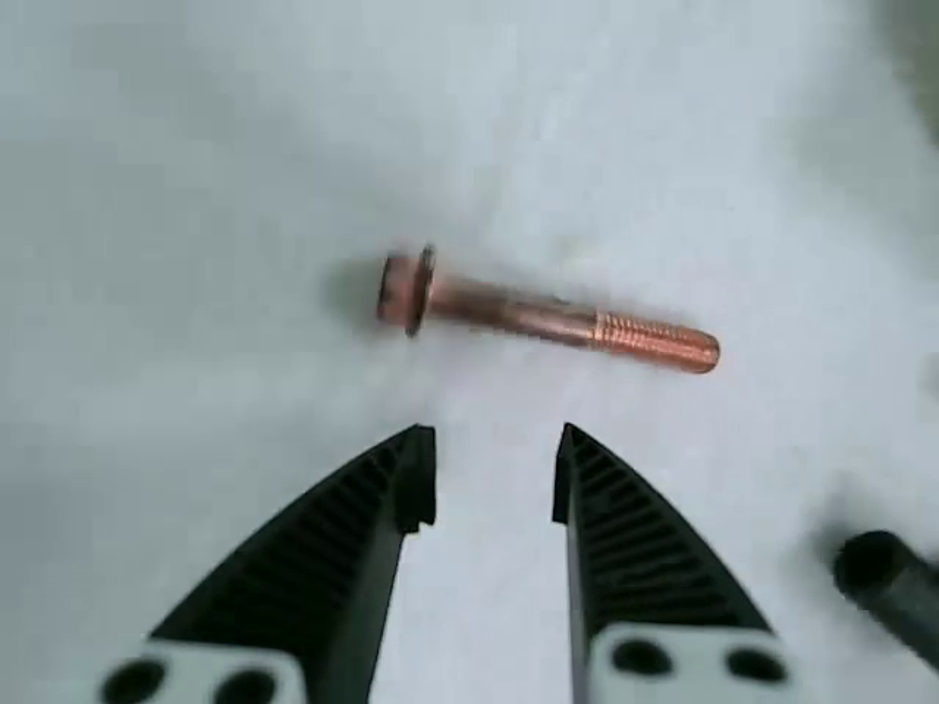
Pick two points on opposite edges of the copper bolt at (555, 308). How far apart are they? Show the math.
True span ~ 7.5 cm
Endpoints: (381, 286), (665, 323)
Apparent span = sqrt((665 - 381)**2 + (323 - 286)**2) = 286 px
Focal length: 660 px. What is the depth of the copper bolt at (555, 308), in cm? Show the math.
Depth = focal length * true span / apparent span = 660 * 7.5 / 286 = 17.3 cm
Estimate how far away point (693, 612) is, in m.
0.084
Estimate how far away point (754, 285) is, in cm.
17.8
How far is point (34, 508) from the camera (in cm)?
17.1
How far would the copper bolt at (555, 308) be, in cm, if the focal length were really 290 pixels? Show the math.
Depth = focal length * true span / apparent span = 290 * 7.5 / 286 = 7.6 cm
